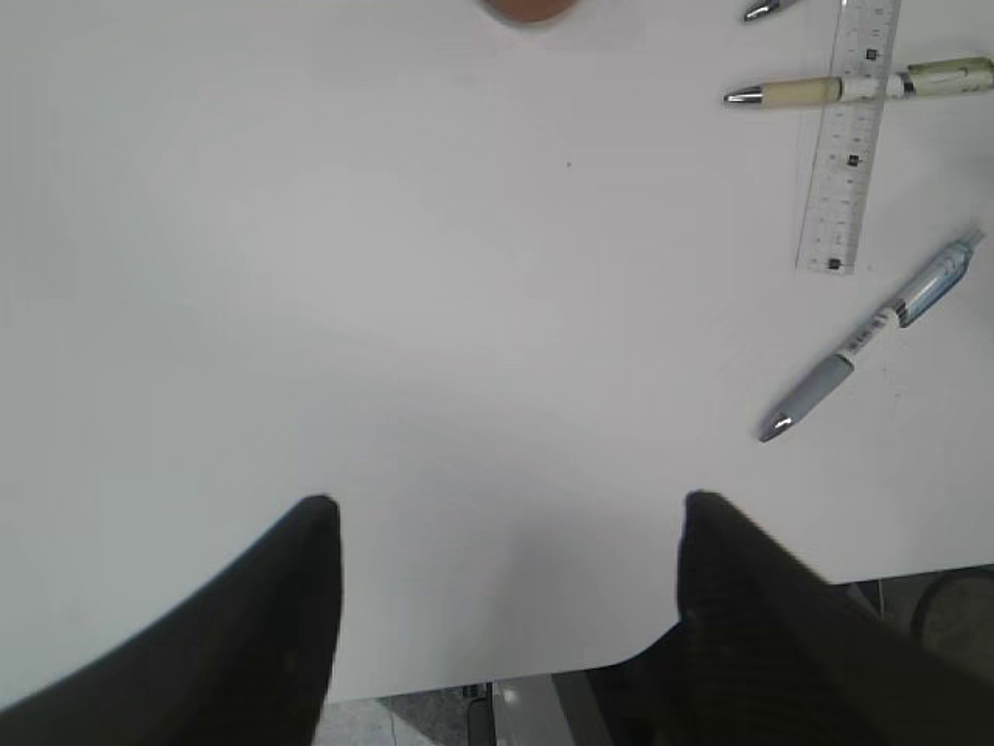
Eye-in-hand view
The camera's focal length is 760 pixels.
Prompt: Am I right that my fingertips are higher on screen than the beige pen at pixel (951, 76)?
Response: No

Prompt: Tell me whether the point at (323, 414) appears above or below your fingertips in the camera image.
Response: Above

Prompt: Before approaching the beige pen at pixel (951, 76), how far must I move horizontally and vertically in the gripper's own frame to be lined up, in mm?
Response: Right by 214 millimeters; up by 61 millimeters

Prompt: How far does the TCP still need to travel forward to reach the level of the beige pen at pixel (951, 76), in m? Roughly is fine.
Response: About 0.29 meters

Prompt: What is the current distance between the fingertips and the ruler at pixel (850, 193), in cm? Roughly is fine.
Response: About 32 centimeters

